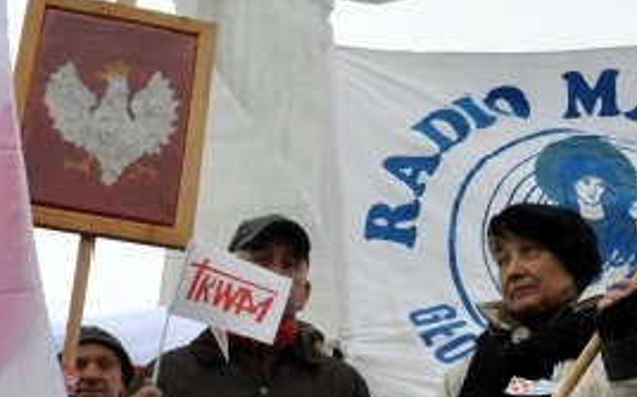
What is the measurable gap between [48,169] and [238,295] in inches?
39.0

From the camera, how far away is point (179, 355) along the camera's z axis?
4.15 m

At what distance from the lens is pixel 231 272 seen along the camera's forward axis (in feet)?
12.8

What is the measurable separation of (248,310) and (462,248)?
88.8 inches

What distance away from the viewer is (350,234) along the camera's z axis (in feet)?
19.8

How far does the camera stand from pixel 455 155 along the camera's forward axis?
20.6ft

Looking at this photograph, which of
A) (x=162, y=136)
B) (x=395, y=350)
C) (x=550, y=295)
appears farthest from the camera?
(x=395, y=350)

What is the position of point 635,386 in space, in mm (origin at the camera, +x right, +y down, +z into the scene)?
(633, 374, 3174)

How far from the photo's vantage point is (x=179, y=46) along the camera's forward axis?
4.88m

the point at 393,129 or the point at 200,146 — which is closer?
the point at 200,146

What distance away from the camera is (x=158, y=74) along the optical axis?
4.84m

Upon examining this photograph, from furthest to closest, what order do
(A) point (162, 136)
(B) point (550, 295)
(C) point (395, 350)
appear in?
(C) point (395, 350) > (A) point (162, 136) > (B) point (550, 295)

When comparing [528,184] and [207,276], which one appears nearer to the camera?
[207,276]

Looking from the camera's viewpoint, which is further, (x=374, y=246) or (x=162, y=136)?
(x=374, y=246)

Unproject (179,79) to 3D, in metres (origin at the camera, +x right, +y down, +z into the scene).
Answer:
(-0.42, -0.36, 4.84)

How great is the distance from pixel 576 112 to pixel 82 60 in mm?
2380

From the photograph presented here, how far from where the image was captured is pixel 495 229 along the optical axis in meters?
3.68

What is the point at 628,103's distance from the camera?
21.1ft

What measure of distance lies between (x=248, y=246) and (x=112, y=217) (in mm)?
590

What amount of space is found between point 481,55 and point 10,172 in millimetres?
3054

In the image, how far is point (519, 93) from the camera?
6414 mm

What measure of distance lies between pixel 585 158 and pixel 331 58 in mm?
1101

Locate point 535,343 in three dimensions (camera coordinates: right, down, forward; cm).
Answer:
(48, 32, 351)
